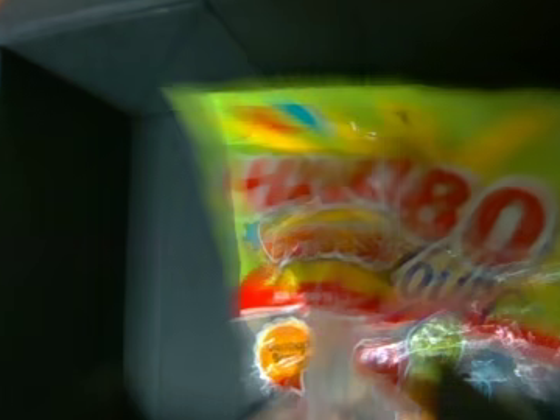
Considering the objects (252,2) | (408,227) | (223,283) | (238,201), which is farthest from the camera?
(223,283)

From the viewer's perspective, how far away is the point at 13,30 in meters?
0.163

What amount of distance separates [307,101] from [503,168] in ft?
0.220

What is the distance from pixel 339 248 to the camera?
0.169 metres

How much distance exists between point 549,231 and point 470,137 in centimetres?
3.6

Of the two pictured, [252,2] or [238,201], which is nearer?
[252,2]

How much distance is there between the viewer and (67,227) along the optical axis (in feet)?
0.626

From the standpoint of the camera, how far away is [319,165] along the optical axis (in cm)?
17.9

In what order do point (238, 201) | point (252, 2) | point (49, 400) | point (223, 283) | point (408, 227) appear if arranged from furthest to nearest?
1. point (223, 283)
2. point (238, 201)
3. point (408, 227)
4. point (252, 2)
5. point (49, 400)

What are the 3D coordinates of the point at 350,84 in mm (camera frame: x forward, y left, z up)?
(186, -26, 46)

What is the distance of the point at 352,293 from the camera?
16.3cm

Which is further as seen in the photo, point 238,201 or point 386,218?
point 238,201

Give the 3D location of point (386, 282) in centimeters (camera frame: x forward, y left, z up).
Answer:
(16.3, -3.4, -2.3)

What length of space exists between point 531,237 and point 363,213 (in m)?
0.051

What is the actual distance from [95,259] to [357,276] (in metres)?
0.109

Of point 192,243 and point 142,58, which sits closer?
point 142,58

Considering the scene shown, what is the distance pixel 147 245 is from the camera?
0.739 feet

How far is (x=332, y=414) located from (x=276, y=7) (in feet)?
0.413

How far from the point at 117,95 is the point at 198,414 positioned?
13.6cm

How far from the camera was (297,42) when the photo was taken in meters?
0.163

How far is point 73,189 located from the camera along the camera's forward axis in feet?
0.638

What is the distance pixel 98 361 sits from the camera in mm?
205

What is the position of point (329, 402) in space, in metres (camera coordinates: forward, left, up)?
(0.162, -0.016, -0.062)
